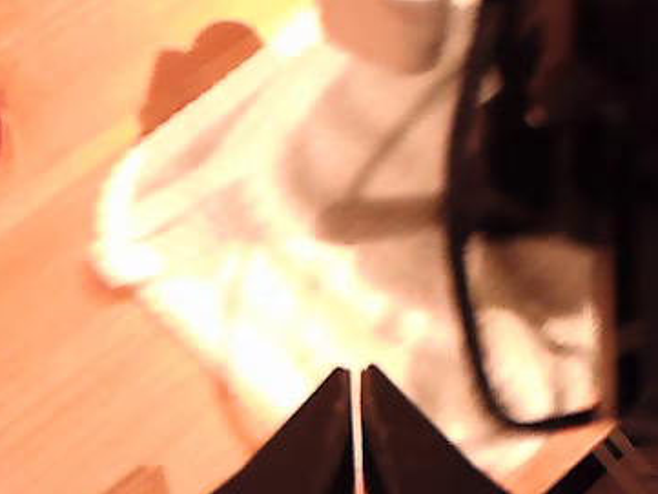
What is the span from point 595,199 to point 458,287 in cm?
9.3

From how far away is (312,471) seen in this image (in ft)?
0.32

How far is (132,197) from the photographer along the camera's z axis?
0.27 m

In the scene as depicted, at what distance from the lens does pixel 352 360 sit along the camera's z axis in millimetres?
270

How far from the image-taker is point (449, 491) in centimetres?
9.2

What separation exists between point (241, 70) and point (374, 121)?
4.8 cm

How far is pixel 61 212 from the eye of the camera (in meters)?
0.26

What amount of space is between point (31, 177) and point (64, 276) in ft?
0.11

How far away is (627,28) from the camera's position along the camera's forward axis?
0.532 feet

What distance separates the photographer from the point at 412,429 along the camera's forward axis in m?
0.11

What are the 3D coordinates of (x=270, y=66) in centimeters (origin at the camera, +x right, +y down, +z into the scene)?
(-2.0, -6.2, 27.8)

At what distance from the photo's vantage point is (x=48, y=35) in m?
0.27

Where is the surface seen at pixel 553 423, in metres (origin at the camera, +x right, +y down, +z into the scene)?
(0.074, 0.058, 0.274)

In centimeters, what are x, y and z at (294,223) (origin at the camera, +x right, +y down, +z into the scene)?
(-1.1, -0.8, 27.3)

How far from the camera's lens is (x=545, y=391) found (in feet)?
0.91

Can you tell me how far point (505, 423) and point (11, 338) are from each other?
0.16m

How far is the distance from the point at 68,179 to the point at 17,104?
29 millimetres

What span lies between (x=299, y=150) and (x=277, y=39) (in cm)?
4.0
